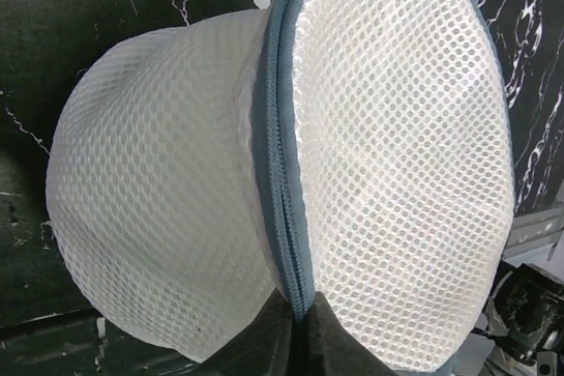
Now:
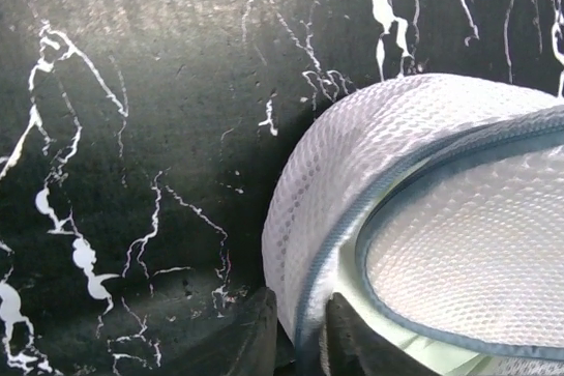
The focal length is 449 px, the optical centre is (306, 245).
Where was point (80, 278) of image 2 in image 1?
out of view
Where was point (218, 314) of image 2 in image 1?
[45, 245]
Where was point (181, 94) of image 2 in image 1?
[38, 19]
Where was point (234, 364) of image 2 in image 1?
on the gripper
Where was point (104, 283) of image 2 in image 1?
out of view
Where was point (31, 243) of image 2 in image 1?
out of view
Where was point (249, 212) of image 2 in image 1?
hidden
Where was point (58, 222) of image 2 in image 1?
out of view
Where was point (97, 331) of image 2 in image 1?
out of view
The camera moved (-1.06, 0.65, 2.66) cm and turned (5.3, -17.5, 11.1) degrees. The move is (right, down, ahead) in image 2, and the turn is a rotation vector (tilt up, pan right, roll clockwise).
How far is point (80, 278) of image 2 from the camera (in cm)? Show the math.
Same point in image 1: out of view, so can't triangulate
Estimated depth ≈ 18.9 cm
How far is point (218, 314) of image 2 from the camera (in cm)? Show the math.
Same point in image 1: (45, 245)
Lens distortion: small
With the camera's turn undone = (45, 245) rotated by (-5.3, 17.5, -11.1) degrees = (211, 317)
Shift in x = 211 − 218 = -7 px, too small to triangulate
Estimated depth ≈ 22.3 cm
